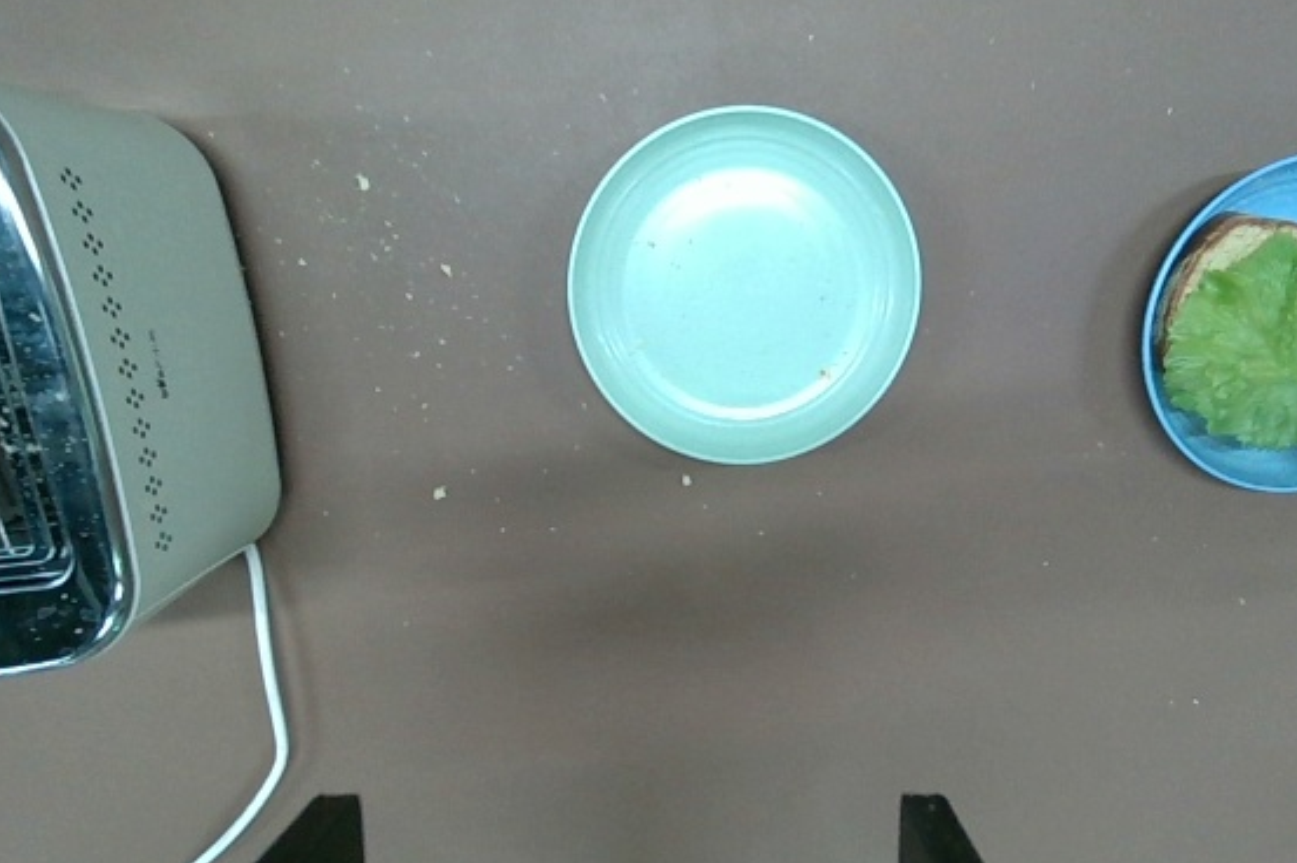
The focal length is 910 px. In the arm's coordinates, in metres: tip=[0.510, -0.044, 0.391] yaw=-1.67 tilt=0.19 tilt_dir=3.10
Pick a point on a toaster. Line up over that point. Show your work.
Toaster: pixel (104, 423)
Going straight down, the gripper lands at: (666, 396)
Error right in the image ≈ -0.227 m
Error up in the image ≈ 0.027 m (measured parallel to the ground, though from here the point appears below the landing spot)
Image right, in the arm's axes = (cos(yaw), sin(yaw)) = (cos(-1.67), sin(-1.67)) = (-0.099, -0.995)
Image up, in the arm's axes = (-sin(yaw), cos(yaw)) = (0.995, -0.099)
Move = error right × image right + error up × image up = -0.227 × (-0.099, -0.995) + 0.027 × (0.995, -0.099) = (0.049, 0.223) m
Goal = tip + move = (0.510, -0.044) + (0.049, 0.223) = (0.559, 0.179) m
Distance to move = √(0.049² + 0.223²) = 0.228 m
Lined up already (within 0.02 m)? 0.228 ≥ 0.02, so no
